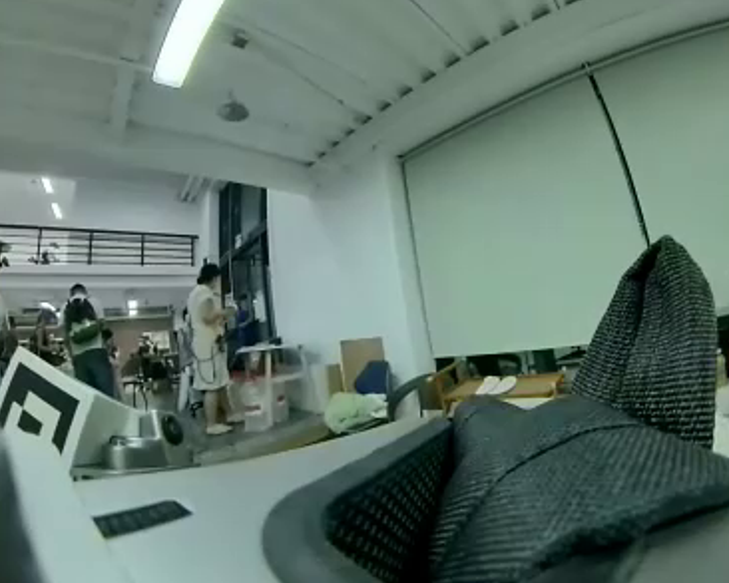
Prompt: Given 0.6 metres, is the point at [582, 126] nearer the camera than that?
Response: No.

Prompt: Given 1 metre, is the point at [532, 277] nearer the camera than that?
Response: No.

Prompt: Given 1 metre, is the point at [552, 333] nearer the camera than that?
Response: No.

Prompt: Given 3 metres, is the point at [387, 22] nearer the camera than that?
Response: Yes.

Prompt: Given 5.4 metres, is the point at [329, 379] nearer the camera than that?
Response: Yes.

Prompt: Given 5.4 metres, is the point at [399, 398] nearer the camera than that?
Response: Yes.

